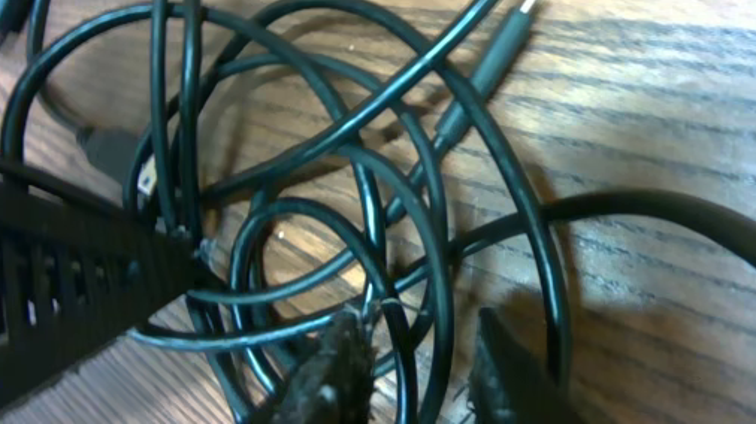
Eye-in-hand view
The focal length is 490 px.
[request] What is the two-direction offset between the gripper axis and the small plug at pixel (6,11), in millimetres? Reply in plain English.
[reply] Aligning the claw with the small plug at pixel (6,11) in the gripper frame takes 188 millimetres left and 40 millimetres up.
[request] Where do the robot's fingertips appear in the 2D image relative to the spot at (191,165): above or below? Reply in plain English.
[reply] In the 2D image, the robot's fingertips are below the spot at (191,165).
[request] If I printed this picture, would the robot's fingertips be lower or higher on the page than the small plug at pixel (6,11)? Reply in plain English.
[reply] In the picture, the robot's fingertips appear lower than the small plug at pixel (6,11).
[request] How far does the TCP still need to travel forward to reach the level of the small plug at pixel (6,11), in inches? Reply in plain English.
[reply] Counting only the direction the gripper points, the small plug at pixel (6,11) is ahead of the jaw tips by 5.7 inches.
